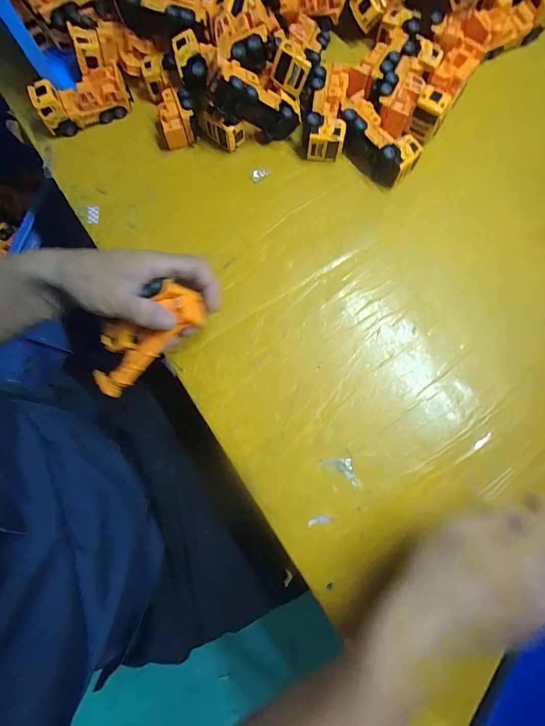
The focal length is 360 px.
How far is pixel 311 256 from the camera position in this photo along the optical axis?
39.6cm

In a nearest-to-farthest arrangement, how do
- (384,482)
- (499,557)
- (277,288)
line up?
(499,557)
(384,482)
(277,288)

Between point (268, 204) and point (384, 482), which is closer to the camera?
point (384, 482)

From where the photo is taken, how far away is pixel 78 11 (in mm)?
388

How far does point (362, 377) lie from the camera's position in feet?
1.220

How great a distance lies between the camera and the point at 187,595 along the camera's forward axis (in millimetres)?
458

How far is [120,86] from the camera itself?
0.403 meters

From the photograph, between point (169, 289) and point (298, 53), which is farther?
point (298, 53)

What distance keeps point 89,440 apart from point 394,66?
0.518 meters

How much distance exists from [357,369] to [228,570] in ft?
1.055

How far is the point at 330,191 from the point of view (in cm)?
40.9

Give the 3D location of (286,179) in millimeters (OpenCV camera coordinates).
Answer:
(16, -213, 412)

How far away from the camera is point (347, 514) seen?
34.5cm

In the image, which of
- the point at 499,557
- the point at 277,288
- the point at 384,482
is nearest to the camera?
the point at 499,557

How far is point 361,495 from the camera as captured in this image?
1.143 feet

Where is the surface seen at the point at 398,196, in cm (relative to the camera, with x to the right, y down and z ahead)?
(14.3, -19.0, 40.6)

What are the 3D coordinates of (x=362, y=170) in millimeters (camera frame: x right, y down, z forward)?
(101, -218, 403)

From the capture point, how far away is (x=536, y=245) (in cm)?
39.8

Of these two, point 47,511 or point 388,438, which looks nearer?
point 47,511

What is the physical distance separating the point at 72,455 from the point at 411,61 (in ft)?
1.783

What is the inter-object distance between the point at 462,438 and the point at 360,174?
12.15 inches

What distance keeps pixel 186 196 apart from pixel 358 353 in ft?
0.879

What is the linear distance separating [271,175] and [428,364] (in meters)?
0.278
